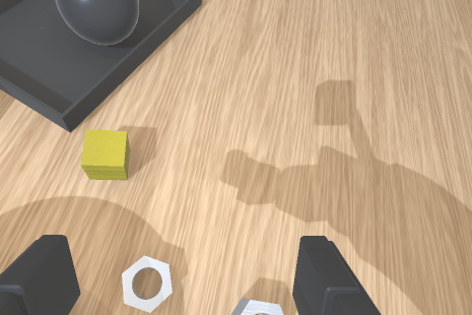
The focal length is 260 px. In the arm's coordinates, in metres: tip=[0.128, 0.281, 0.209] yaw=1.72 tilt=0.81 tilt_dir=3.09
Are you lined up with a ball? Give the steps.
Ball: at (97, 5)
Where the gripper would land if lowered vertically: (168, 274)
Offset right in the image: about -0.074 m
Offset up in the image: about 0.202 m
Image right, in the arm's axes = (cos(yaw), sin(yaw)) = (cos(1.72), sin(1.72)) = (-0.149, 0.989)
Image up, in the arm's axes = (-sin(yaw), cos(yaw)) = (-0.989, -0.149)
Move = offset right * image right + offset up * image up = -0.074 * (-0.149, 0.989) + 0.202 * (-0.989, -0.149) = (-0.189, -0.103) m
Target = tip + move = (0.128, 0.281) + (-0.189, -0.103) = (-0.061, 0.178) m
Length of the move = sqrt((-0.189)^2 + (-0.103)^2) = 0.215 m
Lined up (within 0.02 m)? 0.215 >= 0.02, so no
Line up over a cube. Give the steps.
Cube: at (106, 154)
Where the gripper would land if lowered vertically: (168, 274)
Offset right in the image: about -0.052 m
Offset up in the image: about 0.082 m
Image right, in the arm's axes = (cos(yaw), sin(yaw)) = (cos(1.72), sin(1.72)) = (-0.149, 0.989)
Image up, in the arm's axes = (-sin(yaw), cos(yaw)) = (-0.989, -0.149)
Move = offset right * image right + offset up * image up = -0.052 * (-0.149, 0.989) + 0.082 * (-0.989, -0.149) = (-0.073, -0.064) m
Target = tip + move = (0.128, 0.281) + (-0.073, -0.064) = (0.055, 0.217) m
Length of the move = sqrt((-0.073)^2 + (-0.064)^2) = 0.097 m
Lined up before the move (within 0.02 m)? 0.097 >= 0.02, so no
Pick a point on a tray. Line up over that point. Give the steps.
Tray: at (54, 54)
Where the gripper would land if lowered vertically: (168, 274)
Offset right in the image: about -0.122 m
Offset up in the image: about 0.195 m
Image right, in the arm's axes = (cos(yaw), sin(yaw)) = (cos(1.72), sin(1.72)) = (-0.149, 0.989)
Image up, in the arm's axes = (-sin(yaw), cos(yaw)) = (-0.989, -0.149)
Move = offset right * image right + offset up * image up = -0.122 * (-0.149, 0.989) + 0.195 * (-0.989, -0.149) = (-0.175, -0.150) m
Target = tip + move = (0.128, 0.281) + (-0.175, -0.150) = (-0.047, 0.131) m
Length of the move = sqrt((-0.175)^2 + (-0.150)^2) = 0.230 m
Lined up before the move (within 0.02 m)? 0.230 >= 0.02, so no
